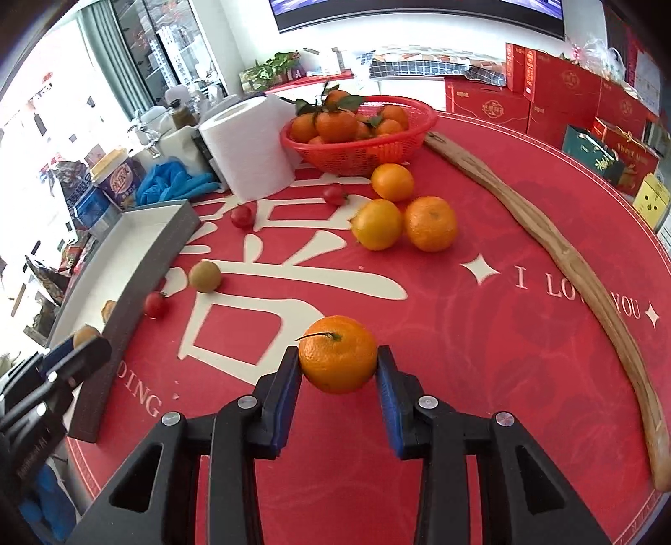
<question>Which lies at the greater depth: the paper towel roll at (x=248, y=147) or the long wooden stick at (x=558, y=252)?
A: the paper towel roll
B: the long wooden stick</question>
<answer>A</answer>
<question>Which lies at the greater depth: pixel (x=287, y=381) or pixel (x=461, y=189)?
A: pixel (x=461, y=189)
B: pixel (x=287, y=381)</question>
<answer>A</answer>
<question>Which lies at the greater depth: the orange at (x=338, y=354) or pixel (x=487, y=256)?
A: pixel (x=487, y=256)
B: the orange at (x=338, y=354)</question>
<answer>A</answer>
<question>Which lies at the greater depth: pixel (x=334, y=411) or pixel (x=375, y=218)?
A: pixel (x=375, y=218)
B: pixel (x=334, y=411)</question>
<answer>A</answer>
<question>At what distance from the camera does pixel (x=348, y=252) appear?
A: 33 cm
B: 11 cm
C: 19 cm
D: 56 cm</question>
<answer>C</answer>
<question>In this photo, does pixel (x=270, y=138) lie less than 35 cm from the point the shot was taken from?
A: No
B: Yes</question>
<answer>B</answer>
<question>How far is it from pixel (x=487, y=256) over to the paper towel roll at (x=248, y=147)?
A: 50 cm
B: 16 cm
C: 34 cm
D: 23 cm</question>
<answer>D</answer>
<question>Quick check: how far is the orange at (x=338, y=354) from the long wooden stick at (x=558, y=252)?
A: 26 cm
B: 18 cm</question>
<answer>B</answer>
